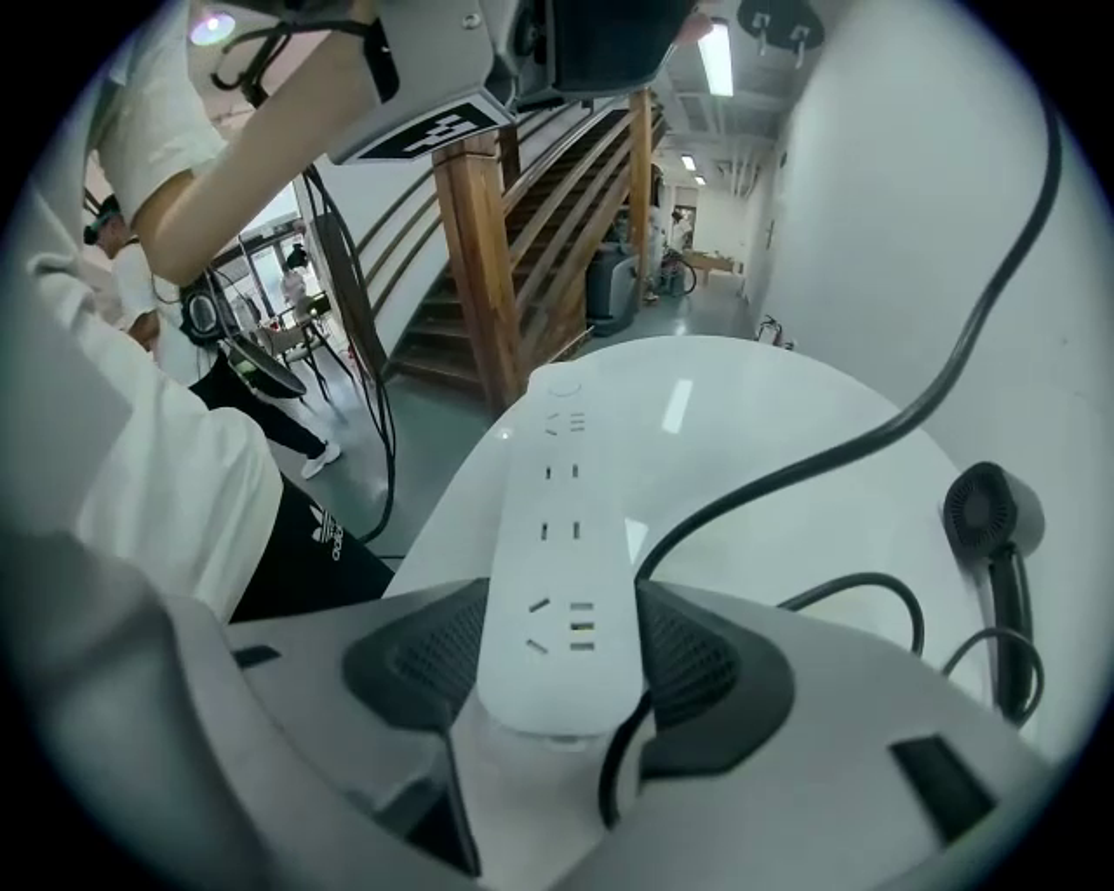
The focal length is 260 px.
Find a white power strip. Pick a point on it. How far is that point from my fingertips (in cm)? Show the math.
Where the fingertips would meet: at (546, 576), depth ≈ 10.7 cm
White power strip: at (559, 651), depth ≈ 7.8 cm
Ahead = object depth − fingertip depth = 7.8 − 10.7 = -2.9 cm
Right of the fingertips ≈ 0.6 cm
Down from the fingertips ≈ 1.5 cm
Distance = √(ahead² + right² + down²) = √((-2.9)² + 0.6² + 1.5²) = 3.3 cm
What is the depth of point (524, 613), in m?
0.087
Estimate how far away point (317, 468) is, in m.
1.358
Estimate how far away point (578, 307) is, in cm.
176.7
